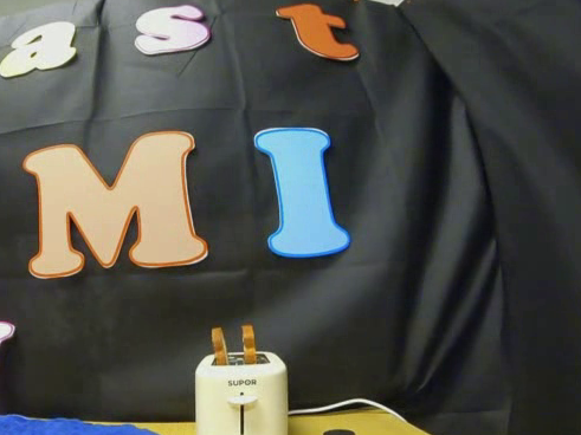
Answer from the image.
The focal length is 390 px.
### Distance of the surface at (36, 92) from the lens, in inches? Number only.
32

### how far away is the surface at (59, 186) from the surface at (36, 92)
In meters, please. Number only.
0.36

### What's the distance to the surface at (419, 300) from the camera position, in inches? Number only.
28

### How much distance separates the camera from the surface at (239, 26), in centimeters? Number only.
99

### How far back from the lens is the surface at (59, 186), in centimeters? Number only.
71

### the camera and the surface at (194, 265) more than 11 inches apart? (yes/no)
yes

